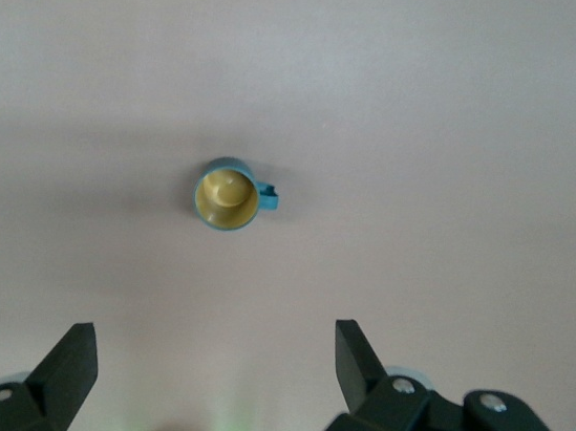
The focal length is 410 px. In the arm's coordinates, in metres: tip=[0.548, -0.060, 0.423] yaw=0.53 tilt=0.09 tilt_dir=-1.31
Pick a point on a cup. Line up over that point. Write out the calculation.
Cup: pixel (230, 197)
Where the gripper would land: (238, 166)
Error right in the picture ≈ -0.014 m
Error up in the picture ≈ -0.049 m
Picture right, in the arm's axes = (cos(yaw), sin(yaw)) = (cos(0.53), sin(0.53)) = (0.863, 0.506)
Picture up, in the arm's axes = (-sin(yaw), cos(yaw)) = (-0.506, 0.863)
Move = error right × picture right + error up × picture up = -0.014 × (0.863, 0.506) + (-0.049) × (-0.506, 0.863) = (0.013, -0.049) m
New position = tip + move = (0.548, -0.060) + (0.013, -0.049) = (0.561, -0.109) m
Distance to move = √(0.013² + (-0.049)²) = 0.051 m
Lined up before the move (within 0.02 m)? 0.051 ≥ 0.02, so no
